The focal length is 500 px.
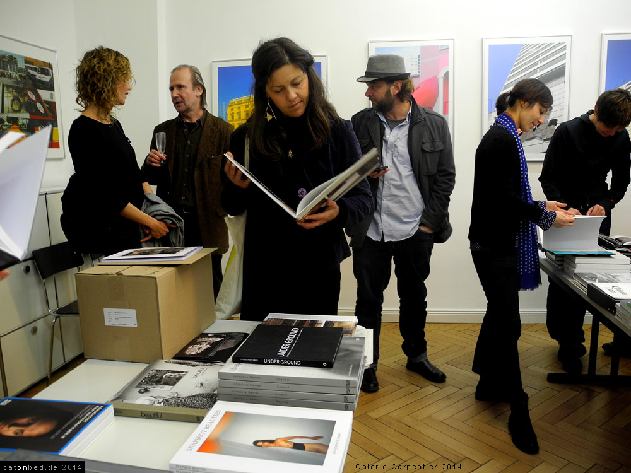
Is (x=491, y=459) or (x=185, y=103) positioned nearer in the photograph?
(x=491, y=459)

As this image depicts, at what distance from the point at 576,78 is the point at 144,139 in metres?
3.31

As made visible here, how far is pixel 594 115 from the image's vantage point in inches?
125

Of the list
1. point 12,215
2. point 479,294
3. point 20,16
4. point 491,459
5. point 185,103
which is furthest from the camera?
point 479,294

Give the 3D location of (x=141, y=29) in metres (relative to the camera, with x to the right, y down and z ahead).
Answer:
(-1.32, -1.58, 3.80)

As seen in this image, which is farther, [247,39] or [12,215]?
[247,39]

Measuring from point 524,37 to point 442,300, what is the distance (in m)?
2.11

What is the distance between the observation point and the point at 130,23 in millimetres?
3812

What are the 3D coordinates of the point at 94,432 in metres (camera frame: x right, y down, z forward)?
(-0.48, 0.42, 1.08)

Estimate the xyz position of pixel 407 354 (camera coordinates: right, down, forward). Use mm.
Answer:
(592, 754, 3195)

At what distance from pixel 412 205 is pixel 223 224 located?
1.11m

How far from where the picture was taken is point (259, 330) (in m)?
1.39

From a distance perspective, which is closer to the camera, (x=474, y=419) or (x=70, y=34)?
(x=474, y=419)

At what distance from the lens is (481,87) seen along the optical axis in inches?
149

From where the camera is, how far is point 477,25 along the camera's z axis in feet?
12.2

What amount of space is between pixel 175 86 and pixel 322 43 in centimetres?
148

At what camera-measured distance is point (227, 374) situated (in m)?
1.17

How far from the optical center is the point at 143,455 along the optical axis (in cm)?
103

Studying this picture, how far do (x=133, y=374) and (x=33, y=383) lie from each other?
2.10 meters

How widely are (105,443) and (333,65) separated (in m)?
3.36

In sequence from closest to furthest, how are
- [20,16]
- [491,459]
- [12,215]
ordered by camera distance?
[12,215]
[491,459]
[20,16]

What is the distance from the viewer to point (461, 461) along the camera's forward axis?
7.45ft

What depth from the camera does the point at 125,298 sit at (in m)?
1.40
